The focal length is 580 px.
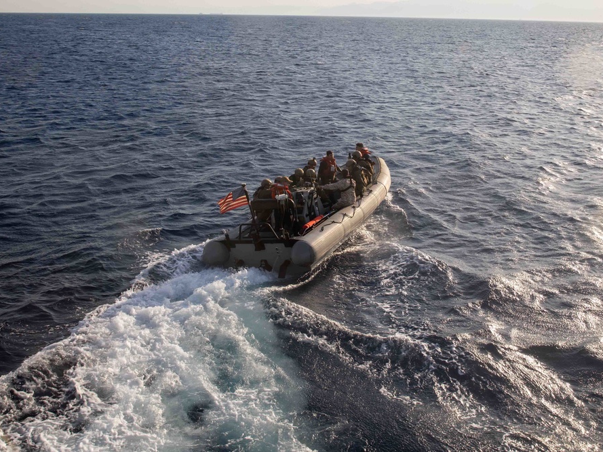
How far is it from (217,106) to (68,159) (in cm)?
1119

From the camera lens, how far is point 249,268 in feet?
38.2

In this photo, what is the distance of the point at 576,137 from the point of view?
23.4 m

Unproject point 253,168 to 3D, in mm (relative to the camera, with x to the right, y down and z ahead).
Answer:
(-1613, -1934, 19602)

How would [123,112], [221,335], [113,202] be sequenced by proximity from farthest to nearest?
[123,112] → [113,202] → [221,335]

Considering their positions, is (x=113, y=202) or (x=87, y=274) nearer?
(x=87, y=274)

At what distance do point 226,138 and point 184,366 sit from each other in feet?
53.2

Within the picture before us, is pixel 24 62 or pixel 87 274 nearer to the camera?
pixel 87 274

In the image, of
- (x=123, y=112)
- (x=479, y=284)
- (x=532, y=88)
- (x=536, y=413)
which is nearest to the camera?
(x=536, y=413)

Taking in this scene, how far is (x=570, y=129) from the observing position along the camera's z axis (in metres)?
25.0

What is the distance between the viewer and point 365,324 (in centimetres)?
998

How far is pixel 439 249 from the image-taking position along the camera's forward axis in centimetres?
1333

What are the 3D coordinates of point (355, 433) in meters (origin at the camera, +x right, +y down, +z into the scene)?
(0.68, 2.62, 7.34)

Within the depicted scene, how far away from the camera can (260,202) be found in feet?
39.5

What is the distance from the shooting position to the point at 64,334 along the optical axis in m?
9.66

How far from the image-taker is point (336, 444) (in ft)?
23.4

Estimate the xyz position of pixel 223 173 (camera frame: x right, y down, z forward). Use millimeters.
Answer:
(-2561, -1739, 19232)

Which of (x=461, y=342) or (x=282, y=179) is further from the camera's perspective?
(x=282, y=179)

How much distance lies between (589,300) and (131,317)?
8.14 meters

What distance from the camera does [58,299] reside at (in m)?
10.9

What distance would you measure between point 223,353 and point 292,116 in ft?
68.0

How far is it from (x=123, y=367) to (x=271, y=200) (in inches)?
189

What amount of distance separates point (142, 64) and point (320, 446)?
4250 cm
